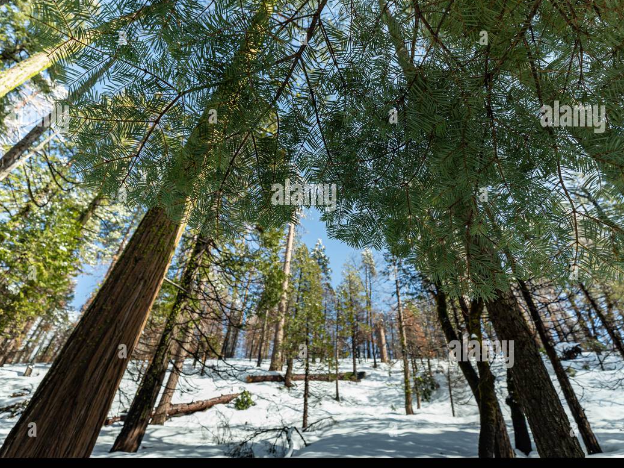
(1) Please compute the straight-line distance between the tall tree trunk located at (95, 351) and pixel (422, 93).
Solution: ~2.67 m.
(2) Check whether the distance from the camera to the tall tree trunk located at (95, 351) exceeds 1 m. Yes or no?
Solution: Yes.
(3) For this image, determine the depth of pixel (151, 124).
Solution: ~1.79 m.
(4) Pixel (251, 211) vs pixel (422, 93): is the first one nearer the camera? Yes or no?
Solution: No.
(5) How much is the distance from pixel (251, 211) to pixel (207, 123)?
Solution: ~0.51 m.
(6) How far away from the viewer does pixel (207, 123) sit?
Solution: ~1.80 m.
